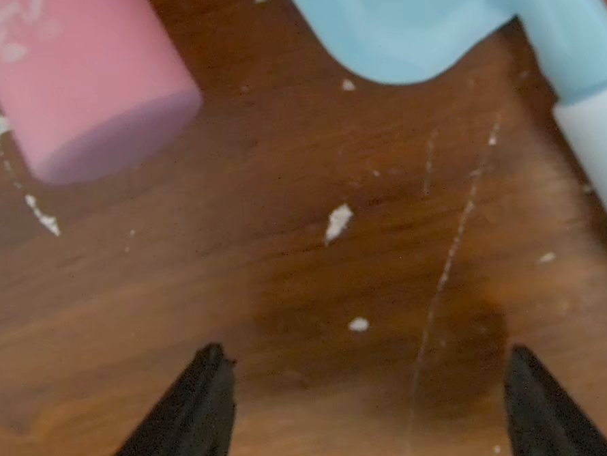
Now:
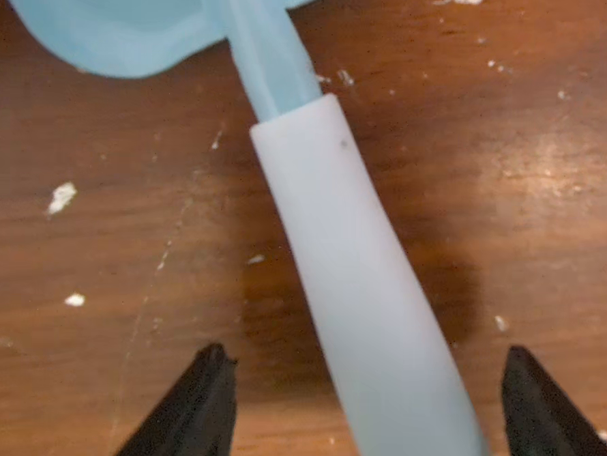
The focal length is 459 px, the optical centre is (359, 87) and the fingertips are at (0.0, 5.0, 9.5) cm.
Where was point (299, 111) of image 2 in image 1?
out of view
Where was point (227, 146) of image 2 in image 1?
[505, 139]
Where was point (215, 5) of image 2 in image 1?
out of view
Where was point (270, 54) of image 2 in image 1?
[577, 22]
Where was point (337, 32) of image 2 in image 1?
out of view
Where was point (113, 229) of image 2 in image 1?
[391, 247]
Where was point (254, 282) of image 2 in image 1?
[545, 284]
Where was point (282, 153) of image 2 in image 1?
[601, 132]
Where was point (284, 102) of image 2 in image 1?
[596, 73]
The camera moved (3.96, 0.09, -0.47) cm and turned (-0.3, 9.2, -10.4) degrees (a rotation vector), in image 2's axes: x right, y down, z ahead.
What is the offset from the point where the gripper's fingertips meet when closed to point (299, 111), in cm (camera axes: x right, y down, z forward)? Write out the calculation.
Match in image 1: out of view, so can't triangulate
Estimated depth ≈ 8.3 cm
Right of the camera = (x − centre x) × depth / focal length = (299 − 359) × 8.3 / 459 = -1.1 cm
Down from the camera = (y − centre y) × depth / focal length = (111 − 87) × 8.3 / 459 = 0.4 cm
Offset = (right, down, depth) − fingertips = (-1.1, 0.4, 8.3) − (0.0, 5.0, 9.5) = (-1.1, -4.6, -1.2) cm
Would closing now pinch that exact spot? no
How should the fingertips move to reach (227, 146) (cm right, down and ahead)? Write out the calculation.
Match in image 1: (505, 139)
Lens distortion: small
Without the rotation = (505, 139) rotated by (0.3, -9.2, 10.4) degrees = (416, 153)
Parallax in x = 416 − 227 = 189 px
Pixels from centre = 416 − 359 = 57 px
Depth = (focal length × move right − pixels from centre × move ahead) / parallax = (459 × 3.96 − 57 × (-0.47)) / 189 = (1817.64 − (-26.79)) / 189 = 1844.43 / 189 = 9.8 cm
Right of the camera = (x − centre x) × depth / focal length = (227 − 359) × 9.8 / 459 = -2.8 cm
Down from the camera = (y − centre y) × depth / focal length = (146 − 87) × 9.8 / 459 = 1.3 cm
Offset = (right, down, depth) − fingertips = (-2.8, 1.3, 9.8) − (0.0, 5.0, 9.5) = (-2.8, -3.7, 0.3) cm
Would closing now pinch that exact spot? no
